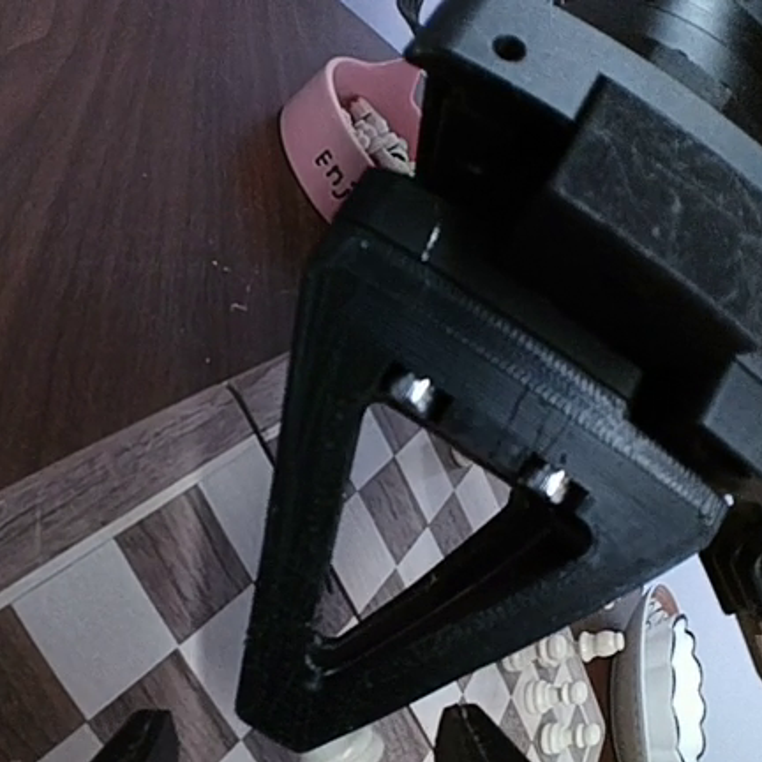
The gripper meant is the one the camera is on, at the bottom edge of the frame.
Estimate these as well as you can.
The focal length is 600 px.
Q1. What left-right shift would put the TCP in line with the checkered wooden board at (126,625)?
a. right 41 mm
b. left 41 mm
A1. b

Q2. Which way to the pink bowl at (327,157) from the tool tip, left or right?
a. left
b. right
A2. b

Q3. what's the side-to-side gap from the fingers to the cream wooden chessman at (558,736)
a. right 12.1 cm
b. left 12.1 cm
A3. a

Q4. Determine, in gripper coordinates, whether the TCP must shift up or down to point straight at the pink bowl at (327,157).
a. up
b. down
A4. a

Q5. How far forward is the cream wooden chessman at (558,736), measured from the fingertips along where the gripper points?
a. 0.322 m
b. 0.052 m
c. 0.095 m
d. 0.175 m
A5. c

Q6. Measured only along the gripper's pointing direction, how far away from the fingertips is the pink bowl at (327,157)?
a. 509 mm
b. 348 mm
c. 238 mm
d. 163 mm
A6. c

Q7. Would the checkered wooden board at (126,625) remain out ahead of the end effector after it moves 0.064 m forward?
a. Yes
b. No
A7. b

